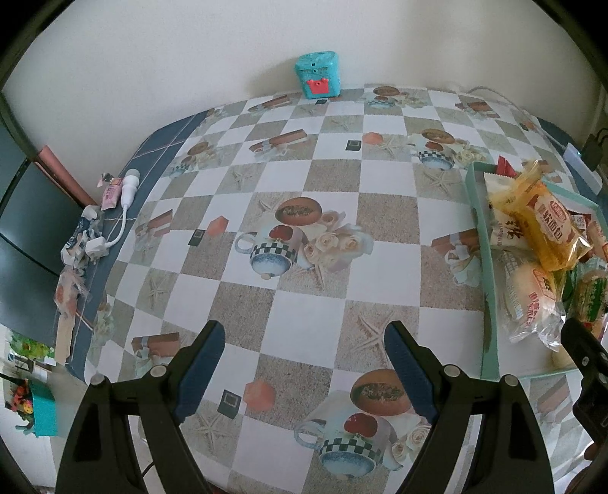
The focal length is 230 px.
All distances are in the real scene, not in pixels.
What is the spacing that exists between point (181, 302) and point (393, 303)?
0.739ft

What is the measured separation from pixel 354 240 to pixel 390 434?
18.3 centimetres

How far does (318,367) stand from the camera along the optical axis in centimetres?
18.1

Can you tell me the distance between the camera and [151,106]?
49.2 centimetres

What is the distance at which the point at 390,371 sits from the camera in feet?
0.543

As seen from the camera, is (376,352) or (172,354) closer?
(376,352)

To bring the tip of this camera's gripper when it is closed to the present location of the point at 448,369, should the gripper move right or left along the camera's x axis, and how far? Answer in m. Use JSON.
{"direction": "right", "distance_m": 0.054}

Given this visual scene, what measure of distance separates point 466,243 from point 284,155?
266mm

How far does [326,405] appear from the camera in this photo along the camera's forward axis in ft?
0.539

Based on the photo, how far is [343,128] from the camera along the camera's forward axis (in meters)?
0.317

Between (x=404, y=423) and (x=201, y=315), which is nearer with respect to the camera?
(x=404, y=423)

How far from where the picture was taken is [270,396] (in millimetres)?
177

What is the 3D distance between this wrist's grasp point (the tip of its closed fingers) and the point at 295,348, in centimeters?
7.5

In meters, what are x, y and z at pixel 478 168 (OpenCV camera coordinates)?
(0.211, -0.112, 0.205)

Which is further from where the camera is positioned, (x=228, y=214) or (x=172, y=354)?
(x=228, y=214)

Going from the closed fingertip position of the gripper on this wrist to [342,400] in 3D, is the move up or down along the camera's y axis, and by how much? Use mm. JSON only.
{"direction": "down", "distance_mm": 78}

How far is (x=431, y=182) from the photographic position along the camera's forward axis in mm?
237

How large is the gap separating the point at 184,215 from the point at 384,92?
43.2 centimetres

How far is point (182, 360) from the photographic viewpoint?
0.076 meters

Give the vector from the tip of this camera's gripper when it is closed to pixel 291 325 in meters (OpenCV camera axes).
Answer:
(-0.010, 0.023, 0.073)

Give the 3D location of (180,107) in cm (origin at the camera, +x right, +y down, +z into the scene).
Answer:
(-35.7, -44.7, 50.2)

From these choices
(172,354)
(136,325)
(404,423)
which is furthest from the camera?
(136,325)

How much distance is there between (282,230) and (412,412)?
0.721 ft

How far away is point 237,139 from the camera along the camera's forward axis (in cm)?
37.3

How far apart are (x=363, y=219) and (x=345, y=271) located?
0.201 ft

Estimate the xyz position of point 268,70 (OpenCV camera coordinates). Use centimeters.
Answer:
(-7.8, -43.5, 39.6)

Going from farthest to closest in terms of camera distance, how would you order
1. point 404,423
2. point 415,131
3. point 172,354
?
point 415,131, point 172,354, point 404,423
